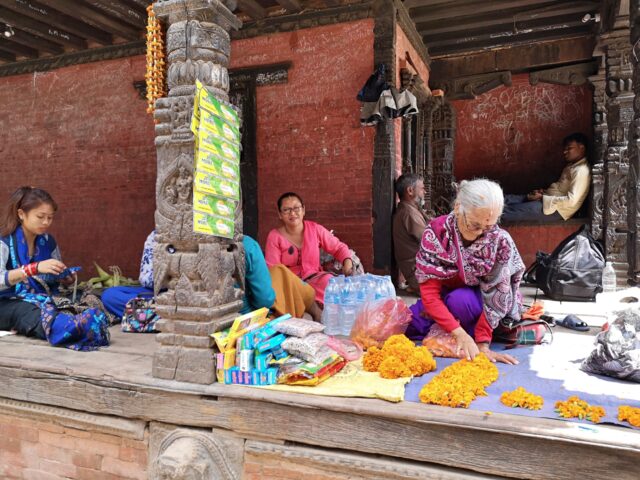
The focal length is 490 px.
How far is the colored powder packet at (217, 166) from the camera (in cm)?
281.2
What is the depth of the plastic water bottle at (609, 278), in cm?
567.6
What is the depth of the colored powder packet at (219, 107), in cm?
281.1
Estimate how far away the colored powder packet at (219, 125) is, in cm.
283.6
